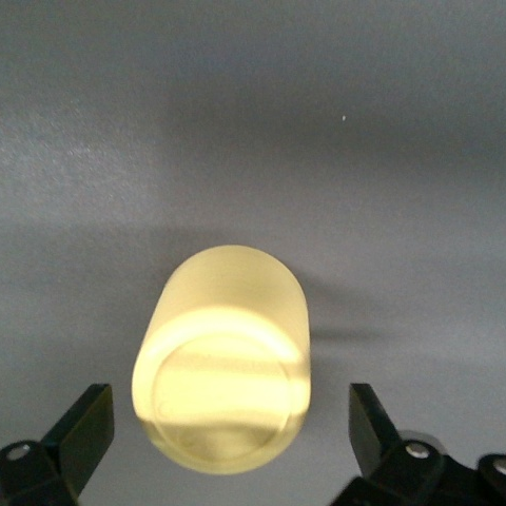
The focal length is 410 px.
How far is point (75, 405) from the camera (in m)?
0.131
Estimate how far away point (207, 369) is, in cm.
12.6
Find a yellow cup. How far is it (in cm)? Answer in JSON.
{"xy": [221, 374], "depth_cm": 12.6}
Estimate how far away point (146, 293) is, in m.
0.212
